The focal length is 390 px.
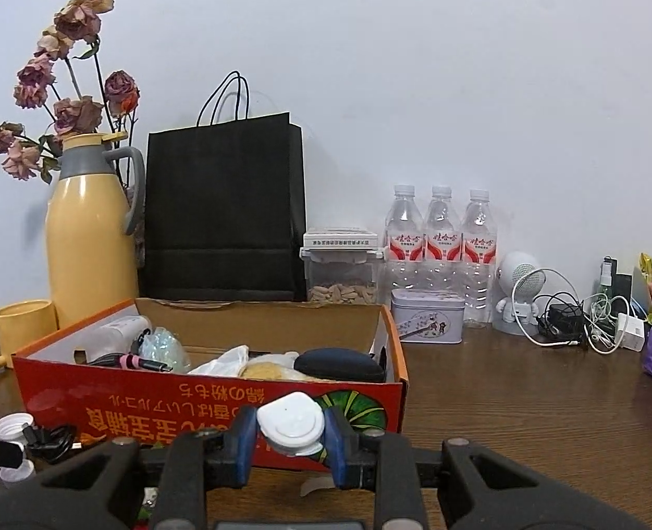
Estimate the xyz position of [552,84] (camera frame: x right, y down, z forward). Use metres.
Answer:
(0.425, -0.353, 0.579)

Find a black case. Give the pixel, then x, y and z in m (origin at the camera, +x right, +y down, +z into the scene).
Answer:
(338,364), at (0.010, 0.075, 0.288)

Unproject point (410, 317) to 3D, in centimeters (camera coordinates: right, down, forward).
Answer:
(11.7, 7.0, 52.5)

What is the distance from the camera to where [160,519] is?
0.165 ft

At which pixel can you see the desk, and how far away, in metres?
[525,417], 0.309 metres

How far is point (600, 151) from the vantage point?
22.86 inches

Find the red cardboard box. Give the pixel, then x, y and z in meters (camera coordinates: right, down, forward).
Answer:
(207, 407), at (-0.078, 0.092, 0.233)

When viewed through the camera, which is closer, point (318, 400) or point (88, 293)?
point (318, 400)

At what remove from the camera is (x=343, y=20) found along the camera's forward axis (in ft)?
1.998

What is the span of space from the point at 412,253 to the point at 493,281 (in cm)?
15.0

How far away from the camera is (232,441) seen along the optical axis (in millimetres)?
92

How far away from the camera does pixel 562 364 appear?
1.437ft

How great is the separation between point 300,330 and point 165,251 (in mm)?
282

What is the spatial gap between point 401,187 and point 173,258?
1.244ft

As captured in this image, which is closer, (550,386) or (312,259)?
(550,386)

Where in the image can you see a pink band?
[131,362]

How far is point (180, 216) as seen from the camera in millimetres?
582

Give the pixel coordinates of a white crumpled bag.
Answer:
(221,360)

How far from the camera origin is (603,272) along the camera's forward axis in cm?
57.7

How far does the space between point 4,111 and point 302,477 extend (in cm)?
111.9

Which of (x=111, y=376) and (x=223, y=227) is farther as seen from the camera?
(x=223, y=227)

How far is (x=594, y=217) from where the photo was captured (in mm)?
599
